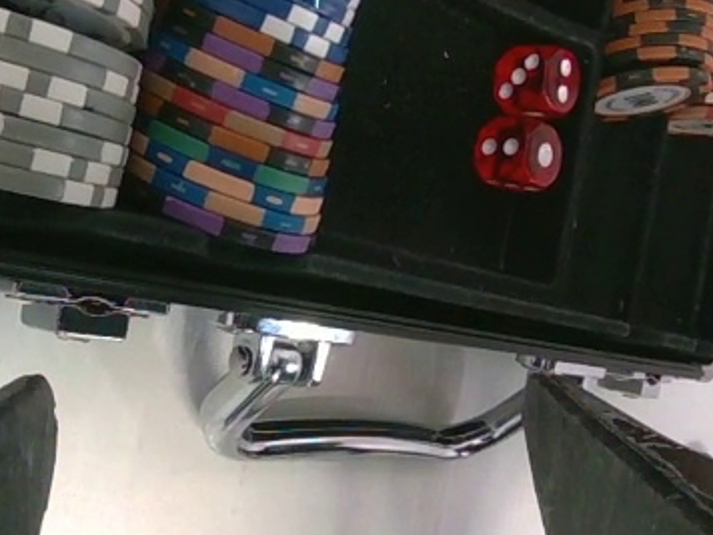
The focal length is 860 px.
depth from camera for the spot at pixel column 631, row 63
~25.1 centimeters
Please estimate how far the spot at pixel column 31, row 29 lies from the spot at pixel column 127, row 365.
~8.7 centimeters
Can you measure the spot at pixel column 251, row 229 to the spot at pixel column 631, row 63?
~15.0 centimeters
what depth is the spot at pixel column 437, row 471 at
~26.1 centimeters
